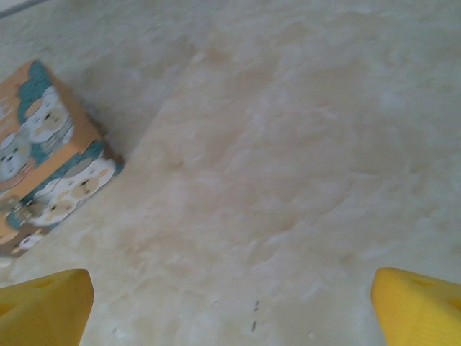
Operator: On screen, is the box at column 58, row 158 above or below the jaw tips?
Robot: Above
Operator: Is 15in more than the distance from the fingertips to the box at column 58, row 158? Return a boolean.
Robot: True
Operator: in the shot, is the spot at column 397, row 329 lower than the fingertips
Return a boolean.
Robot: True
